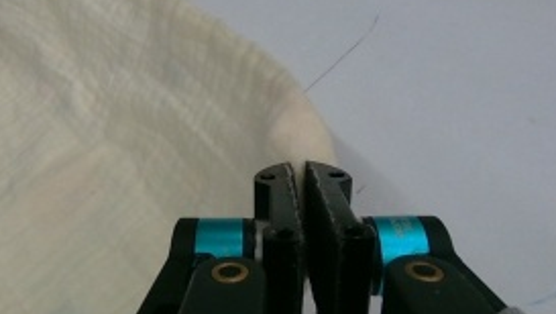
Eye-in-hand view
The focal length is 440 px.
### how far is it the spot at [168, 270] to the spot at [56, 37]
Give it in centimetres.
The spot at [56, 37] lies at a distance from the spot at [168, 270] of about 21.1cm.

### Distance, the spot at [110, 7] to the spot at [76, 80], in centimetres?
The segment joining the spot at [110, 7] and the spot at [76, 80] has a length of 4.4cm.

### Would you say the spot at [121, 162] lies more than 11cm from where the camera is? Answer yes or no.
Yes.

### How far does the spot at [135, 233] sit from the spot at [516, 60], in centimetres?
The spot at [135, 233] lies at a distance from the spot at [516, 60] of about 18.3cm.

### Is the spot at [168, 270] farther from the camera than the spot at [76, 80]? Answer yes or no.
No.

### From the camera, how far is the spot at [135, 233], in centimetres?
The picture puts the spot at [135, 233] at a depth of 18.5cm.

